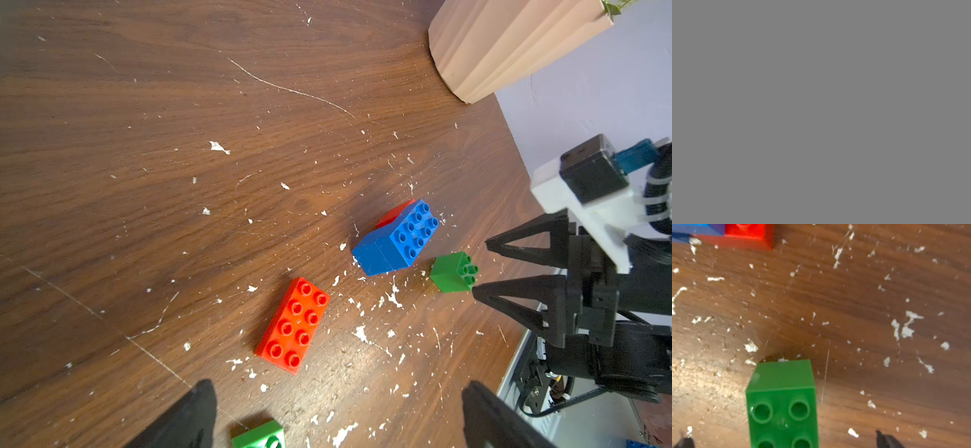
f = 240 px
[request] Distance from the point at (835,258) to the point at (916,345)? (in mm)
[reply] around 66 millimeters
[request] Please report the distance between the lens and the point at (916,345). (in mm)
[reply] around 151 millimeters
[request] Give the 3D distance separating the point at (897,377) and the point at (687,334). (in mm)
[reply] around 126 millimeters
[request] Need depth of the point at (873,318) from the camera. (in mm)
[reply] around 146 millimeters
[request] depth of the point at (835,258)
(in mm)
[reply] around 137 millimeters
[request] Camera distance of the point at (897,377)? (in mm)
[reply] around 154 millimeters
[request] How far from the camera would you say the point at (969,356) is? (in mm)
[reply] around 156 millimeters
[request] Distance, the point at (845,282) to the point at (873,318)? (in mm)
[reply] around 25 millimeters
